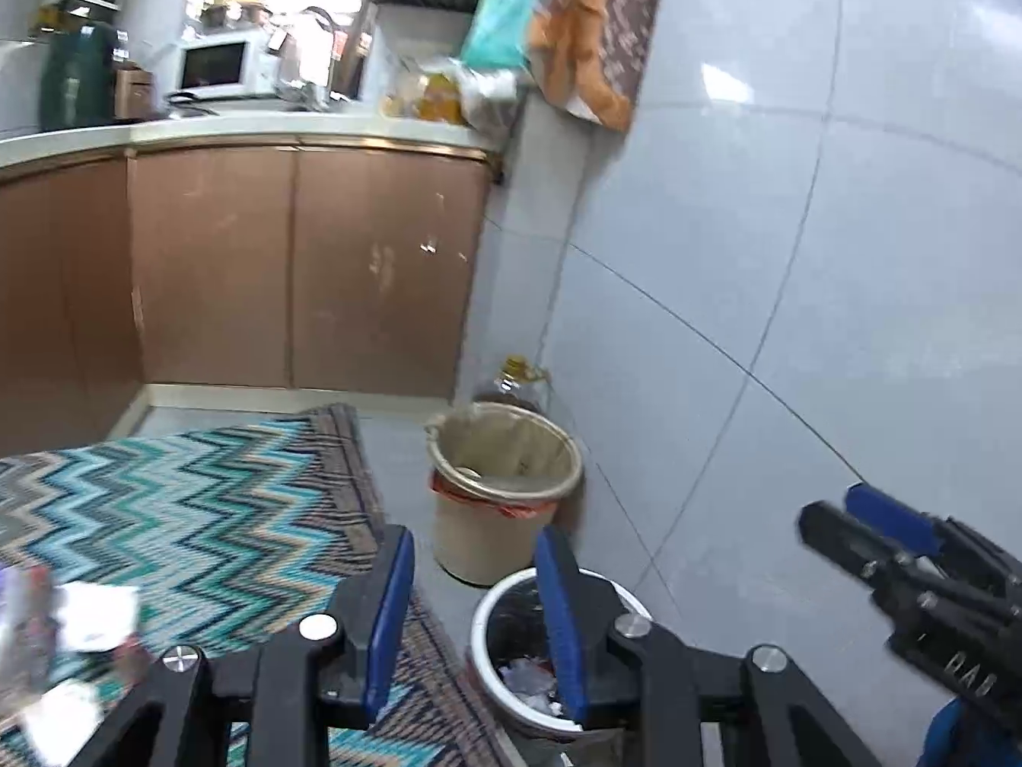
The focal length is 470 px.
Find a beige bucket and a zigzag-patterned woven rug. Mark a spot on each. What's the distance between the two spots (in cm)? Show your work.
Beige bucket: pixel (496, 509), depth: about 70.8 cm
Zigzag-patterned woven rug: pixel (234, 529), depth: about 32.1 cm
Offset in the image plane: about 22.6 cm
Depth offset = 70.8 - 32.1 = 38.7 cm
Total distance = sqrt(offset in the image plane^2 + depth offset^2) = sqrt(22.6^2 + 38.7^2) = 44.8 cm
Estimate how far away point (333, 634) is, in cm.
7.4
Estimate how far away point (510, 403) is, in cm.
98.7
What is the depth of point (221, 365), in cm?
110.9
